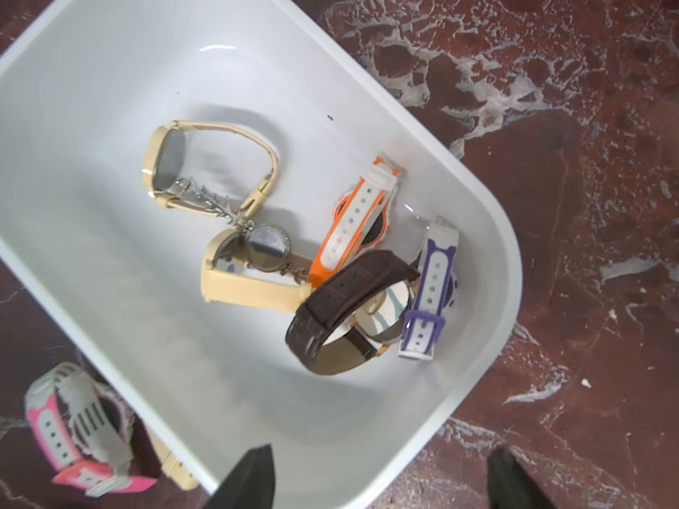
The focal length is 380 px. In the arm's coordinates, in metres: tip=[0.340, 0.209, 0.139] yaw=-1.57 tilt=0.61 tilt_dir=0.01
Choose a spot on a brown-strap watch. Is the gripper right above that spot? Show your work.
Brown-strap watch: at (343, 313)
Going straight down, the gripper lands at: (378, 380)
Offset right in the image ≈ -0.016 m
Offset up in the image ≈ 0.035 m
Image right, in the arm's axes = (cos(yaw), sin(yaw)) = (cos(-1.57), sin(-1.57)) = (0.001, -1.000)
Image up, in the arm's axes = (-sin(yaw), cos(yaw)) = (1.000, 0.001)
Move = offset right × image right + offset up × image up = -0.016 × (0.001, -1.000) + 0.035 × (1.000, 0.001) = (0.035, 0.016) m
Target = tip + move = (0.340, 0.209) + (0.035, 0.016) = (0.375, 0.225) m
Distance to move = √(0.035² + 0.016²) = 0.038 m
Lined up (within 0.02 m)? 0.038 ≥ 0.02, so no
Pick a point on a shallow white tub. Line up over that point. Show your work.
Shallow white tub: at (22, 74)
Going straight down, the gripper lands at: (378, 380)
Offset right in the image ≈ -0.169 m
Offset up in the image ≈ 0.138 m
Image right, in the arm's axes = (cos(yaw), sin(yaw)) = (cos(-1.57), sin(-1.57)) = (0.001, -1.000)
Image up, in the arm's axes = (-sin(yaw), cos(yaw)) = (1.000, 0.001)
Move = offset right × image right + offset up × image up = -0.169 × (0.001, -1.000) + 0.138 × (1.000, 0.001) = (0.138, 0.169) m
Target = tip + move = (0.340, 0.209) + (0.138, 0.169) = (0.478, 0.378) m
Distance to move = √(0.138² + 0.169²) = 0.218 m
Lined up before moving (within 0.02 m)? 0.218 ≥ 0.02, so no
